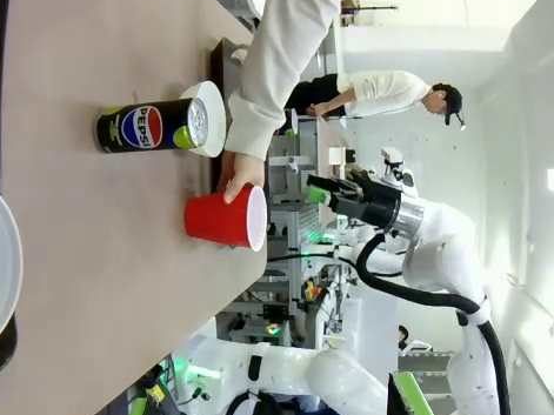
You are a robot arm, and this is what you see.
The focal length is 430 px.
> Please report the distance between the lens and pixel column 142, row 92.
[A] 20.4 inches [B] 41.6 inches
A
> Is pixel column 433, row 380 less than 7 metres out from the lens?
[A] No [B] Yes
B
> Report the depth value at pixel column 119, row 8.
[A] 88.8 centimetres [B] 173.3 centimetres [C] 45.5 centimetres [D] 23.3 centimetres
C
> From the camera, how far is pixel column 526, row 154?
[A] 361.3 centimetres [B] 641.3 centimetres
A
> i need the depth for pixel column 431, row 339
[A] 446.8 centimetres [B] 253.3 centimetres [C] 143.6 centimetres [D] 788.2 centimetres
A
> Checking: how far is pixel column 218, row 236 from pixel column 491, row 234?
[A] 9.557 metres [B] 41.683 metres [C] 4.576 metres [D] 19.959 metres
C
